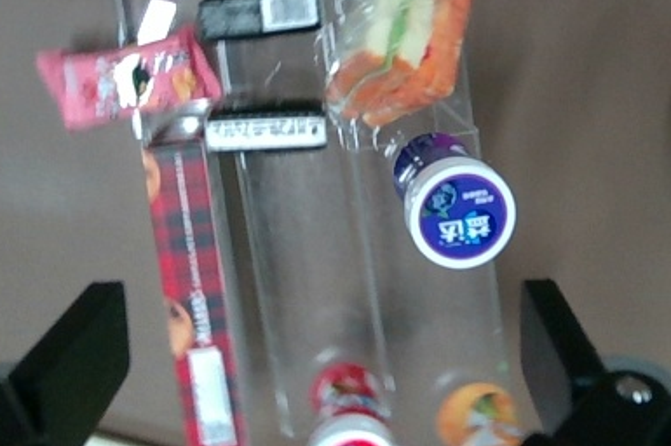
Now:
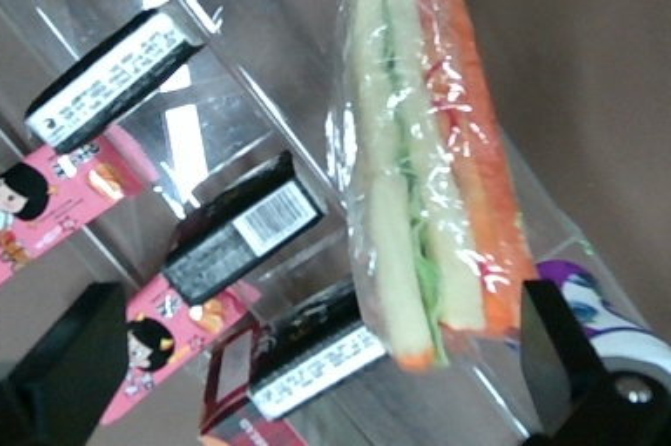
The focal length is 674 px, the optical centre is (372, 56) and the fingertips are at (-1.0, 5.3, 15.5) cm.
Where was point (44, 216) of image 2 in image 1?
out of view
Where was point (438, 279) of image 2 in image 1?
[403, 33]
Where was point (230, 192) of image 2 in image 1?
out of view
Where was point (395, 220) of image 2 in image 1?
out of view
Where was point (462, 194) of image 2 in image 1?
[435, 9]
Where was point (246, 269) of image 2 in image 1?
[250, 35]
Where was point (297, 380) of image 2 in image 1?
[241, 131]
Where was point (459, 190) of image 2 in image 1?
[435, 6]
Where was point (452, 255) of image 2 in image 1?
[416, 27]
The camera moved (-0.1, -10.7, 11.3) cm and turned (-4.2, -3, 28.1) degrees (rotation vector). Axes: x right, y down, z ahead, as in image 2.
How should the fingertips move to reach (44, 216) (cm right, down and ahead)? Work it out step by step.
Same point in image 1: out of view, so can't triangulate
Depth ~ 36.0 cm
Right of the camera ~ -17.7 cm
Down from the camera ~ 8.7 cm
Offset = (right, down, depth) - fingertips = (-17.7, 8.7, 36.0) - (-1.0, 5.3, 15.5) = (-16.7, 3.4, 20.5) cm
Between the fingers? no
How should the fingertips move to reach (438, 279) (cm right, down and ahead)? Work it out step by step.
Same point in image 1: (403, 33)
Lens distortion: small
Corrected for the turn = (403, 33) rotated by (4.2, 3, -28.1) degrees = (411, -35)
Shift in y = -35 - 279 = -314 px
Pixels from centre = -35 - 56 = -91 px
Depth = (focal length * move down - pixels from centre * move ahead) / shift = (674 * (-10.7) - (-91) * 11.3) / (-314) = (-7211.8 - (-1028.3)) / (-314) = -6183.5 / (-314) = 19.7 cm
Right of the camera = (x - centre x) * depth / focal length = (438 - 372) * 19.7 / 674 = 1.9 cm
Down from the camera = (y - centre y) * depth / focal length = (279 - 56) * 19.7 / 674 = 6.5 cm
Offset = (right, down, depth) - fingertips = (1.9, 6.5, 19.7) - (-1.0, 5.3, 15.5) = (2.9, 1.2, 4.2) cm
Between the fingers? no
